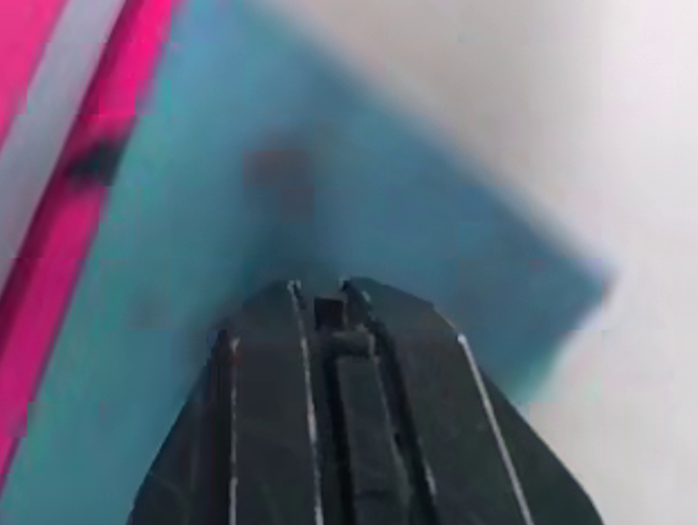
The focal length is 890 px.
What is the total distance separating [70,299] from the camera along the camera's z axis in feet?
0.342

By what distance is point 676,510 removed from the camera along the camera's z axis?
12.1 cm

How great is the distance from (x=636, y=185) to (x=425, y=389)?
0.081m

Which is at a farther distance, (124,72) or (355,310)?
(124,72)

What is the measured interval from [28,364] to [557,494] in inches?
2.38

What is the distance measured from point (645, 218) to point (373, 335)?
0.072 m

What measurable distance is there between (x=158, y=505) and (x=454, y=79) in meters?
0.100

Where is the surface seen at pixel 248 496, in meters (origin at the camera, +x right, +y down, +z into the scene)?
(-0.007, 0.016, 0.062)

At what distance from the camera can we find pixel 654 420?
0.124m

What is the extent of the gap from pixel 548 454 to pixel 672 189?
0.081 meters

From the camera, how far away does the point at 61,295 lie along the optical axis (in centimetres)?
10.2

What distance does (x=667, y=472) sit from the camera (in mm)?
122

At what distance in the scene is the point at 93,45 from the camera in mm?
113

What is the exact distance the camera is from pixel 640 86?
0.149 metres

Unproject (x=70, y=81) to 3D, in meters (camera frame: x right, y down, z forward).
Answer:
(-0.036, -0.023, 0.109)

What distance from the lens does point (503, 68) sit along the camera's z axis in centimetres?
14.9

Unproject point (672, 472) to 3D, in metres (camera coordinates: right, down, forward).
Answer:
(0.042, 0.027, 0.122)

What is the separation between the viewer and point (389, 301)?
3.32 inches
